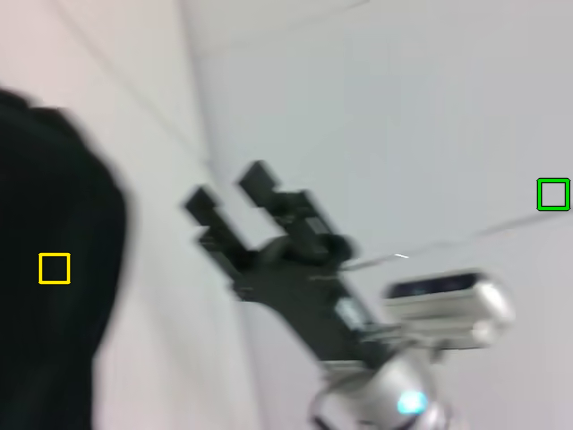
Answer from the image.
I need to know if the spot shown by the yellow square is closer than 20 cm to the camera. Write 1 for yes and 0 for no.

0

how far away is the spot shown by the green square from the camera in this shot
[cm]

It's 62.0 cm away.

